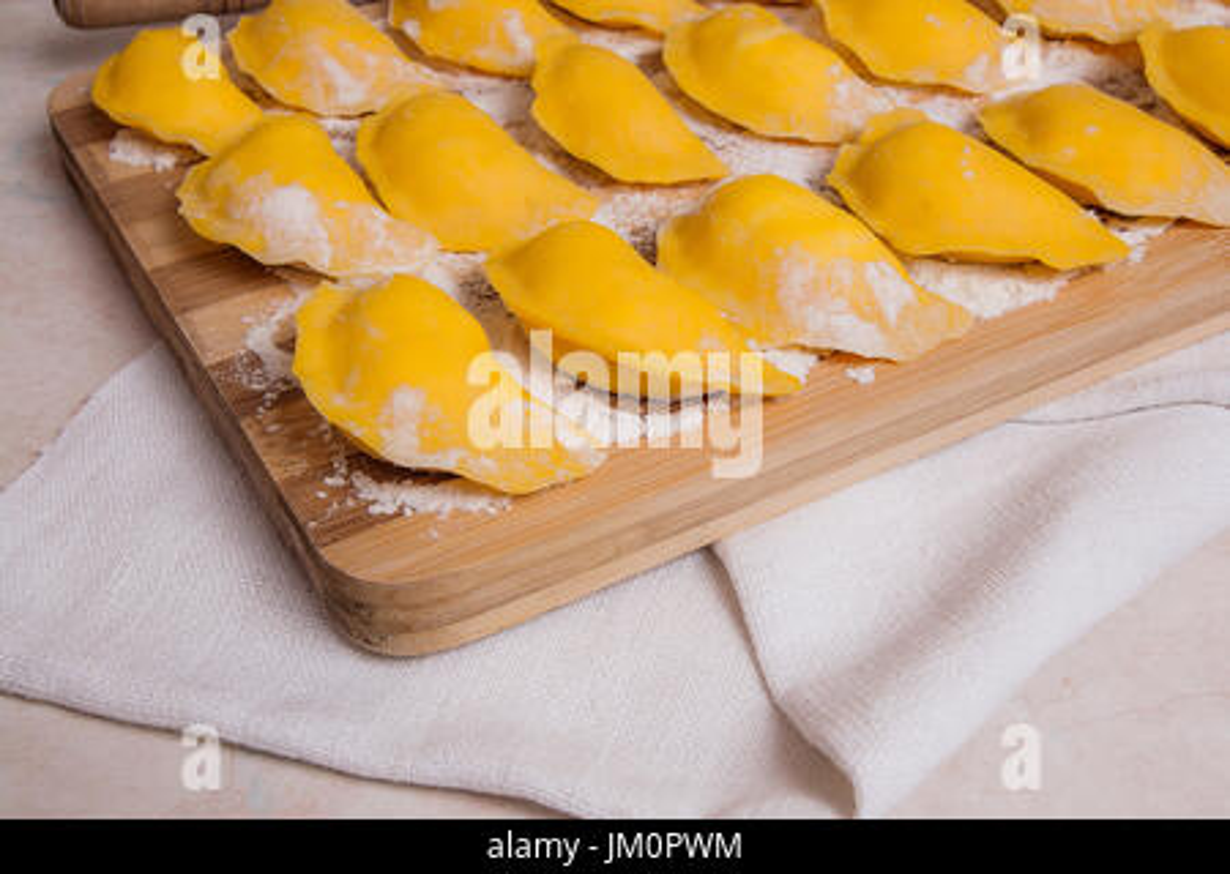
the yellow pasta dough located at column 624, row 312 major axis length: 80 mm
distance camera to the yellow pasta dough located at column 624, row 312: 496 mm
